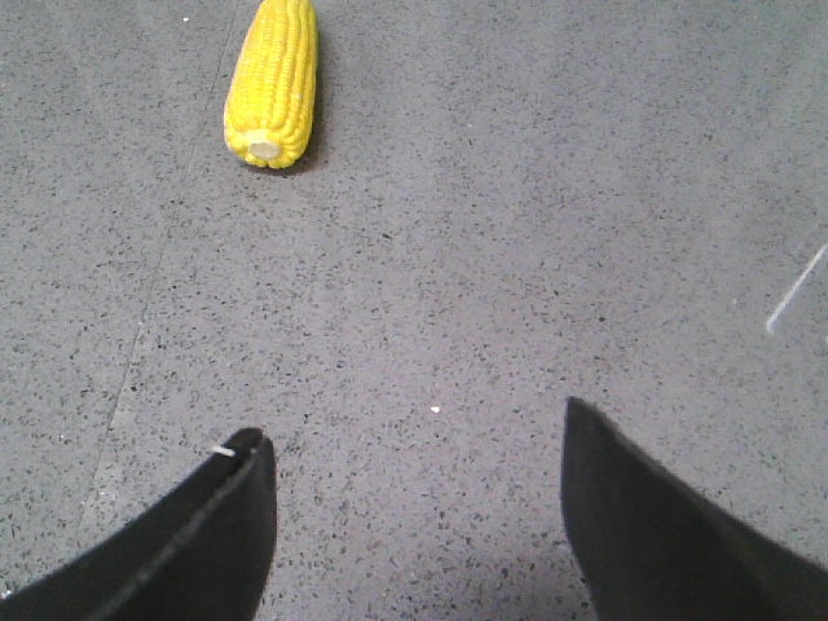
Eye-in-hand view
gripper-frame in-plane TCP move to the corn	left by 9 centimeters, up by 4 centimeters
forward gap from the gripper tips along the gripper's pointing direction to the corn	29 centimeters
